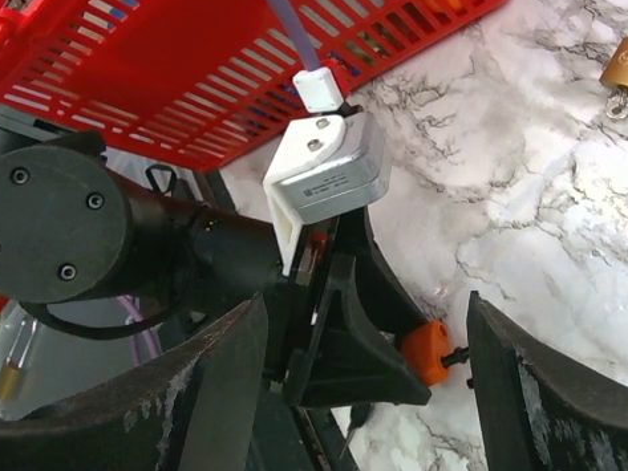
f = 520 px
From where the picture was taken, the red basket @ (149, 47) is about thirty-eight centimetres away.
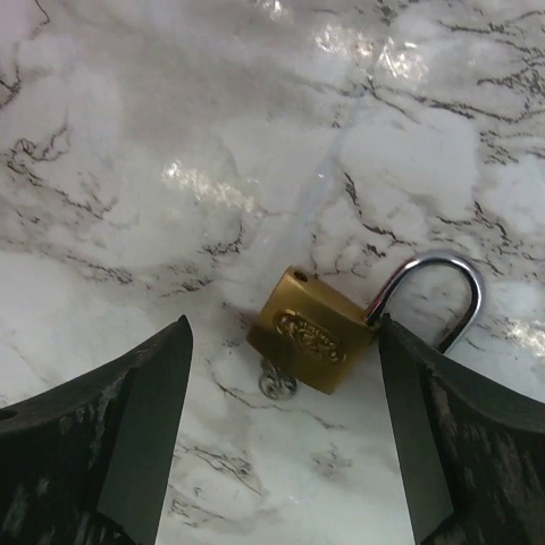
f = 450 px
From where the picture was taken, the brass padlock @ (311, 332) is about fifteen centimetres away.
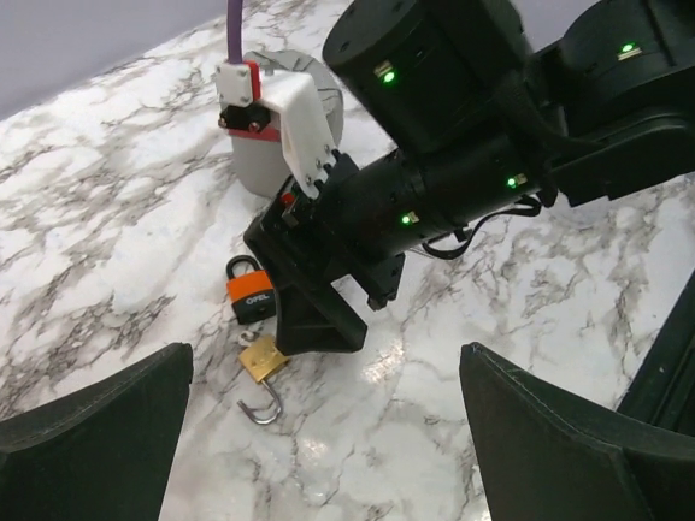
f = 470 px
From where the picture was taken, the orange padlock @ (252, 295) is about forty-three centimetres away.
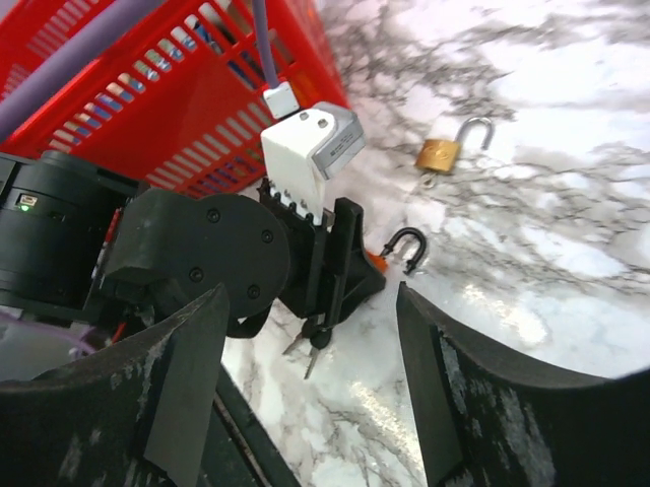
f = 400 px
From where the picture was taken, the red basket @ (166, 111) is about thirty-eight centimetres away.
